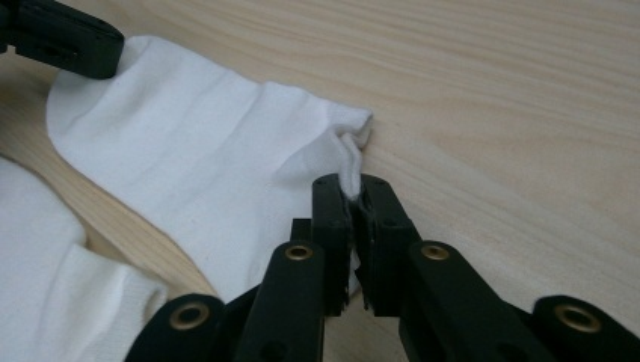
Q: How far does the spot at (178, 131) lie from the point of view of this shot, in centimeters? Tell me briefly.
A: 14.7 centimeters from the camera.
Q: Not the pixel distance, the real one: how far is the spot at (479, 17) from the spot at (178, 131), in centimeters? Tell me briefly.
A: roughly 15.6 centimeters
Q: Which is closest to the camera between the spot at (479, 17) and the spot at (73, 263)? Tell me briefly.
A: The spot at (73, 263) is closest.
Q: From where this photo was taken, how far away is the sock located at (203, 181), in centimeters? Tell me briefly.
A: 12.3 centimeters, roughly.
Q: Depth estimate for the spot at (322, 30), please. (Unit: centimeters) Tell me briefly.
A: 17.5 centimeters.
